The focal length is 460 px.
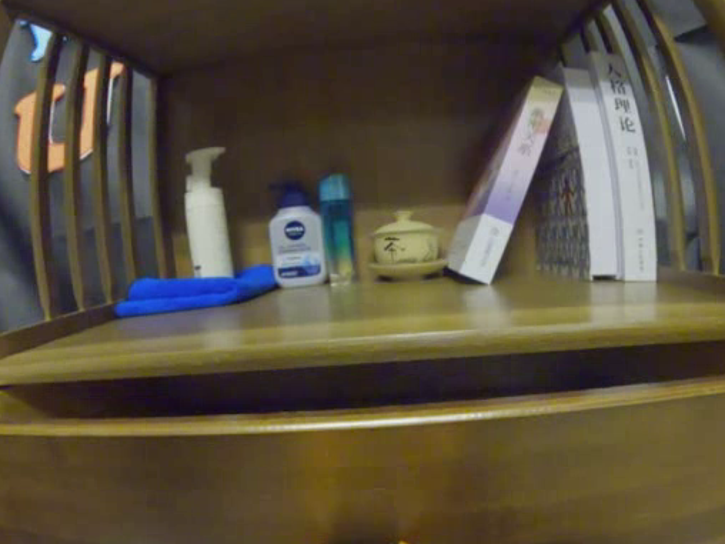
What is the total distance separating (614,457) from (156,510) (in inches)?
6.51

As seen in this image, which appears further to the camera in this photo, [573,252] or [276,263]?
[276,263]

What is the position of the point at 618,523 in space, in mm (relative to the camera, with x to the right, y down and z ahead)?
(98, 100, 125)

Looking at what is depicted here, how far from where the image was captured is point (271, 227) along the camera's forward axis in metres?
0.523

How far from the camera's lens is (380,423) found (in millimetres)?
129

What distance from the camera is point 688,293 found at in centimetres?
28.3

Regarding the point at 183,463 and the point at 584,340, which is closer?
the point at 183,463

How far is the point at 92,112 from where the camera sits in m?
0.419

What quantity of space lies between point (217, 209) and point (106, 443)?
392mm

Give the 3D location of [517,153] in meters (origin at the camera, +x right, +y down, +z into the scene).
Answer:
(0.136, -0.129, 0.387)

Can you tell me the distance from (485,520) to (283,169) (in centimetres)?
51.0

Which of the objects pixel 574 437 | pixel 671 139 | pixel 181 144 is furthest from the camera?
pixel 181 144

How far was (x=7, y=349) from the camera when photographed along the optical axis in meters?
0.252

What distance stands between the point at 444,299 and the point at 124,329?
244 millimetres

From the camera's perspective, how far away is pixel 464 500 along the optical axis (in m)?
0.128

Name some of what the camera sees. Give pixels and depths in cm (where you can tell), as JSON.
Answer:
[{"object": "bottles", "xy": [298, 243], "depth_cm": 52.3}, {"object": "drawer", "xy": [387, 479], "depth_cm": 12.9}, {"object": "countertop", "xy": [380, 329]}]

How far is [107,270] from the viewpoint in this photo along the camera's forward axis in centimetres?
41.7

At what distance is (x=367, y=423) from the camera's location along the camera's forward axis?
130mm
